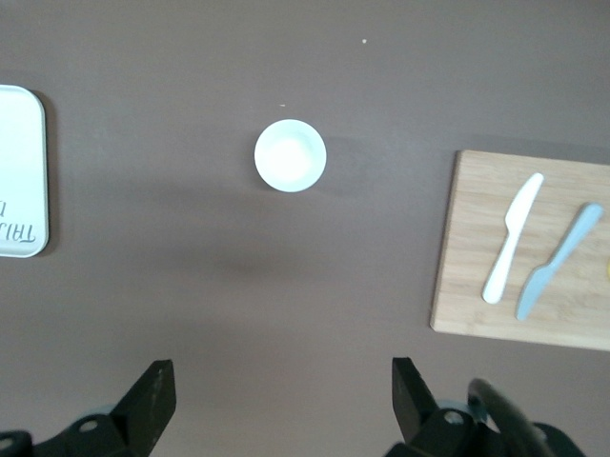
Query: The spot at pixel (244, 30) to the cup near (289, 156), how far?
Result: 0.165 metres
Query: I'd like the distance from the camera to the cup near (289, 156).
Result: 0.459 metres
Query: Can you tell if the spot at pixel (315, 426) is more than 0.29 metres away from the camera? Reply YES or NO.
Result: YES
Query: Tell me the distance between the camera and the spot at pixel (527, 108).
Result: 0.456 metres
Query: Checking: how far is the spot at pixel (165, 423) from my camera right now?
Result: 0.140 metres
